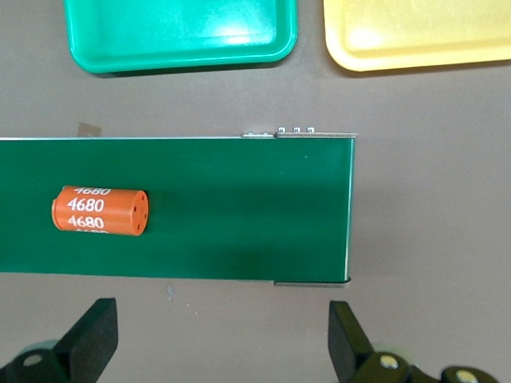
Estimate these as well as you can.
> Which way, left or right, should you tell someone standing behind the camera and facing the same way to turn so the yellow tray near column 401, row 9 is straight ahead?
right
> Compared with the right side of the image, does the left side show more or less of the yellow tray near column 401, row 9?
less
